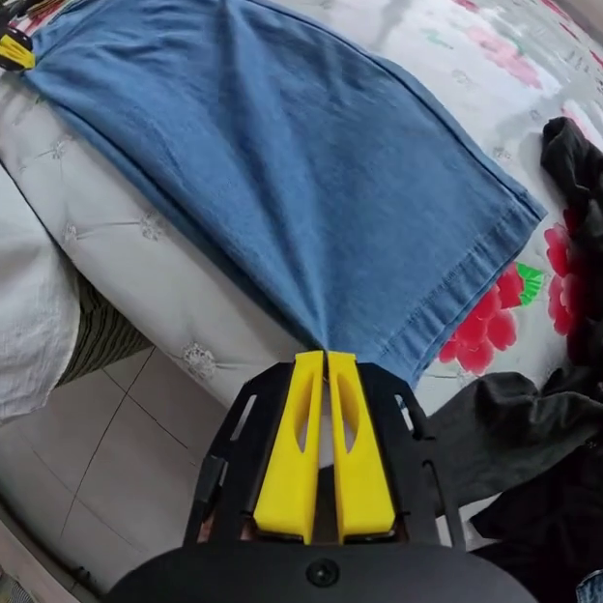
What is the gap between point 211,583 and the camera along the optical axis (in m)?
0.03

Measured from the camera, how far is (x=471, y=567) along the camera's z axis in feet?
0.10

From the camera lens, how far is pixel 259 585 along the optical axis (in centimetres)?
3.2

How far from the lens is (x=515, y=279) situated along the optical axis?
20.8 centimetres

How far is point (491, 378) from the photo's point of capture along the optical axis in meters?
0.19

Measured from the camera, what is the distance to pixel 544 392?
7.49 inches
